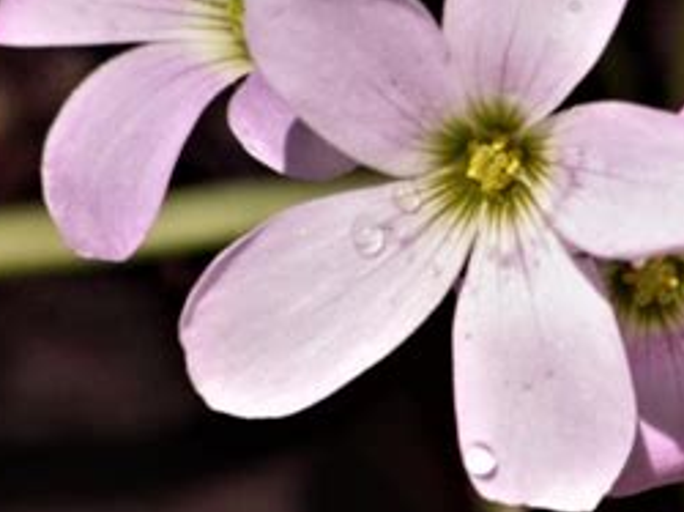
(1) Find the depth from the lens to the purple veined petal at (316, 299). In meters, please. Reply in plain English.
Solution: It's 0.12 metres away.
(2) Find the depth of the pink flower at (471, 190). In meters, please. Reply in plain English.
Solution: Its depth is about 0.12 metres.
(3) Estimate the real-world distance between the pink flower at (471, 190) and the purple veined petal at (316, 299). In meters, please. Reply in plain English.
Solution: roughly 0.01 metres
